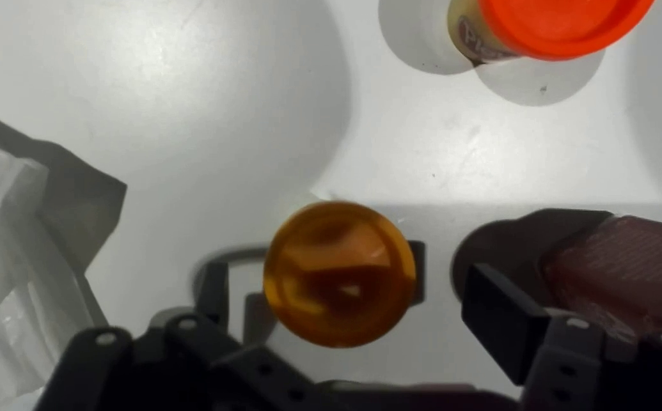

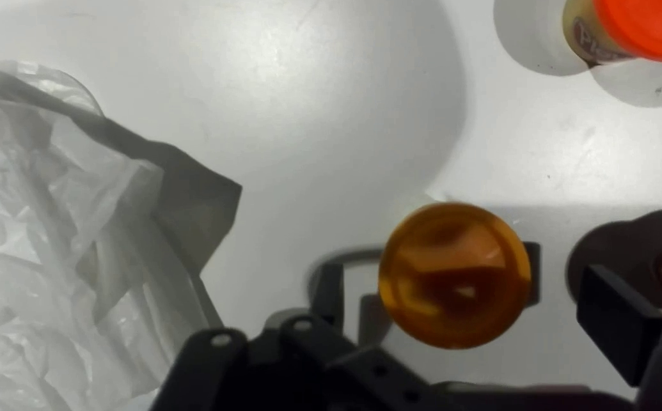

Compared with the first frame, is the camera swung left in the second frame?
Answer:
yes
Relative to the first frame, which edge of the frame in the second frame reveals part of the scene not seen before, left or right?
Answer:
left
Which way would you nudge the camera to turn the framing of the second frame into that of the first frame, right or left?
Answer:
right
